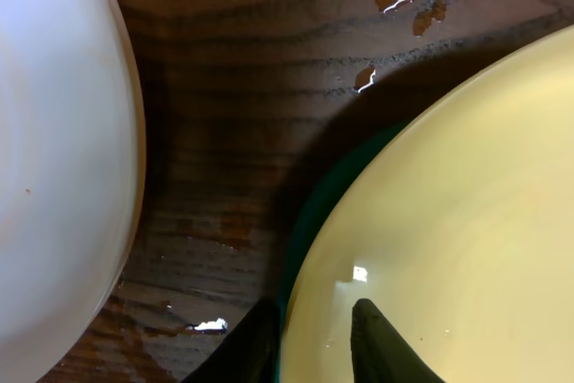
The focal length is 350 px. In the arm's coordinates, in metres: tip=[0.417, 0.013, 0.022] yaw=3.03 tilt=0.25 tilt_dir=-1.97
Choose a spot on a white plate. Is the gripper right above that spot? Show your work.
White plate: at (38, 182)
Where the gripper would land: (312, 307)
Error right in the image: about -0.084 m
Error up in the image: about 0.033 m
Image right, in the arm's axes = (cos(yaw), sin(yaw)) = (cos(3.03), sin(3.03)) = (-0.994, 0.111)
Image up, in the arm's axes = (-sin(yaw), cos(yaw)) = (-0.111, -0.994)
Move = error right * image right + error up * image up = -0.084 * (-0.994, 0.111) + 0.033 * (-0.111, -0.994) = (0.080, -0.042) m
Target = tip + move = (0.417, 0.013) + (0.080, -0.042) = (0.497, -0.029) m
Distance to move = sqrt(0.080^2 + (-0.042)^2) = 0.090 m
Lined up (within 0.02 m)? 0.090 >= 0.02, so no
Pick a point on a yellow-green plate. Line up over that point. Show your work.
Yellow-green plate: at (506, 213)
Where the gripper would land: (312, 307)
Error right in the image: about 0.058 m
Error up in the image: about 0.027 m
Image right, in the arm's axes = (cos(yaw), sin(yaw)) = (cos(3.03), sin(3.03)) = (-0.994, 0.111)
Image up, in the arm's axes = (-sin(yaw), cos(yaw)) = (-0.111, -0.994)
Move = error right * image right + error up * image up = 0.058 * (-0.994, 0.111) + 0.027 * (-0.111, -0.994) = (-0.061, -0.020) m
Target = tip + move = (0.417, 0.013) + (-0.061, -0.020) = (0.356, -0.007) m
Distance to move = sqrt((-0.061)^2 + (-0.020)^2) = 0.064 m
Lined up to begin with (within 0.02 m)? 0.064 >= 0.02, so no
